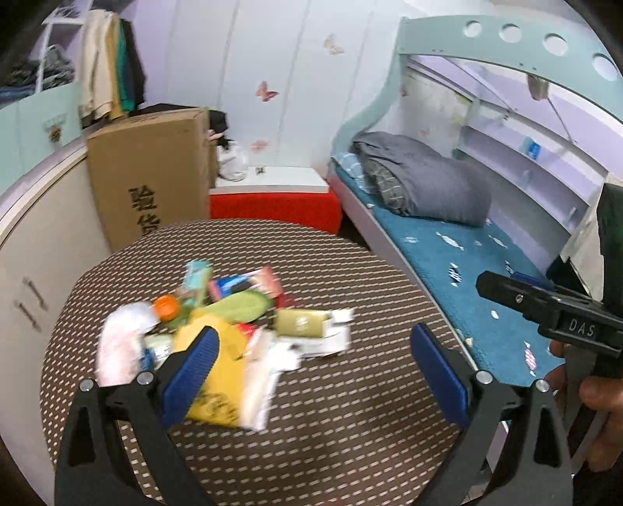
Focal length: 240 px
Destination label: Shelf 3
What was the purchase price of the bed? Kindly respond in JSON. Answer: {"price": null, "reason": "The price of the bed cannot be determined from the photo."}
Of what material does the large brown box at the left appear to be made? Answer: It appears to be made of cardboard.
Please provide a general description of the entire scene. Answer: The photo shows a bedroom in which a round table with a brown patterned surface holds a pile of colourful, blurry items. Behind it are a cardboard box, hanging clothes and a bed with blue bedding. A dark gripper with blue pads extends into the foreground.
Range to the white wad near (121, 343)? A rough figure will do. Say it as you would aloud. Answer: Seventeen centimetres
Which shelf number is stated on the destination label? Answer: The destination label states shelf number 3.
